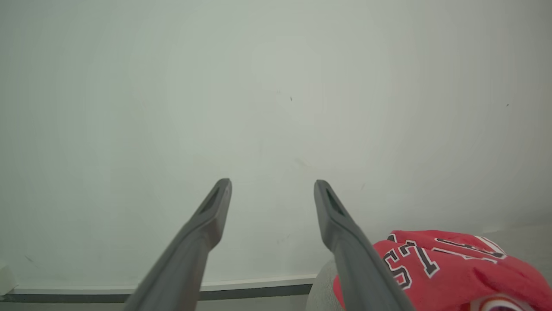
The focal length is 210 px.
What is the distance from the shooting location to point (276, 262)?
632mm

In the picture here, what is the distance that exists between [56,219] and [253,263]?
1.908 ft

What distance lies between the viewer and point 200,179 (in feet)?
1.80

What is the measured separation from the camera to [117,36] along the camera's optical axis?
0.45 metres

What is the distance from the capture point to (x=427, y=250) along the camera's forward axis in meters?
0.20

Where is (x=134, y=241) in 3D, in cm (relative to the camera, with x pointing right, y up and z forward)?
(-40.9, -19.6, 60.6)

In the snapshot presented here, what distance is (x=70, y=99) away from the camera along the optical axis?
48.4 centimetres

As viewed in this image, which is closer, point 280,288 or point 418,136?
point 418,136

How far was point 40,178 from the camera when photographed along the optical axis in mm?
544

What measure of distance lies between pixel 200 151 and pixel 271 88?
0.23 metres

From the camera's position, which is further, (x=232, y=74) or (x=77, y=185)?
(x=77, y=185)

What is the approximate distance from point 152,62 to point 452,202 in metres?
0.84

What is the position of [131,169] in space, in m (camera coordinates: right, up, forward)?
(-0.370, 0.011, 0.540)

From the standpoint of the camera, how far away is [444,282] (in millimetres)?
158

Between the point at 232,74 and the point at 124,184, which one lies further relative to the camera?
the point at 124,184

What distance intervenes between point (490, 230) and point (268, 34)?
811 millimetres

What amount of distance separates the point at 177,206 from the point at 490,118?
82.9 centimetres

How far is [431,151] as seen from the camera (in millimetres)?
526

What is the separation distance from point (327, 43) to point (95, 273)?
916mm

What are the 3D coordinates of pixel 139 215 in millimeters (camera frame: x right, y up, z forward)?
(-377, -117, 580)

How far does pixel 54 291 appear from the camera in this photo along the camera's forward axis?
0.65m
